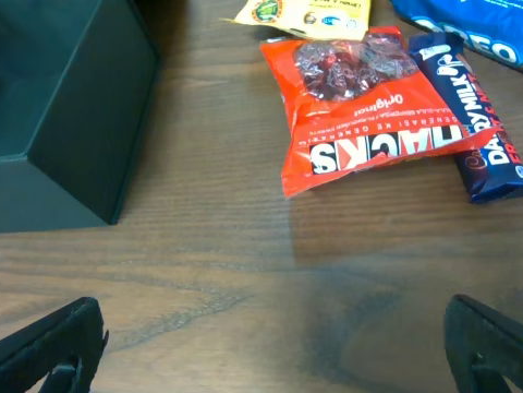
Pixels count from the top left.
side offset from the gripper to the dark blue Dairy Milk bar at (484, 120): 12.6 cm to the right
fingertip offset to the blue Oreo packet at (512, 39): 15.7 cm to the right, 6.8 cm up, 17.7 cm forward
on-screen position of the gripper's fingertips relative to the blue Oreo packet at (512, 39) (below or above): below
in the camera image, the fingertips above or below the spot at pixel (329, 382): above
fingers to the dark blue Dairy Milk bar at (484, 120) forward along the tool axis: 13.5 cm
